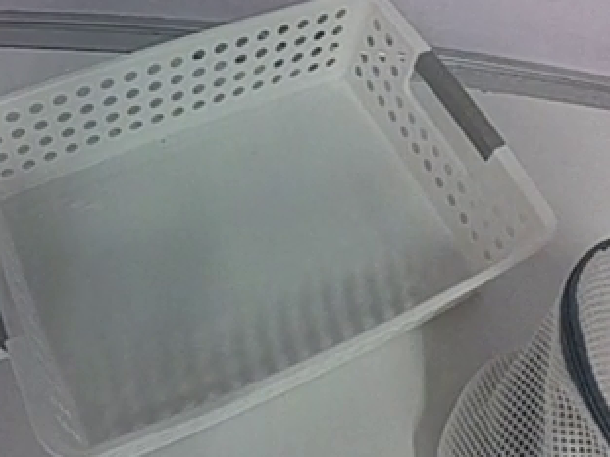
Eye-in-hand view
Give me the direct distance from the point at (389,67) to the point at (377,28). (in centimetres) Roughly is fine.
A string stretched from the point at (389,67) to the point at (377,28) would measure 3 cm.
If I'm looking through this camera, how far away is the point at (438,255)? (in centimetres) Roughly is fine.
The point at (438,255) appears at a camera distance of 43 cm.
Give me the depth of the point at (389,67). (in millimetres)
Measured from the camera, the point at (389,67) is 439 mm away.
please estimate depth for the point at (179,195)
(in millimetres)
The camera sees the point at (179,195) at a depth of 425 mm.
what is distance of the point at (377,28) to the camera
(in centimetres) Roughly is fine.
Along the camera's viewing axis, the point at (377,28) is 43 cm out.
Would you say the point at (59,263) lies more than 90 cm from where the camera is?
No.
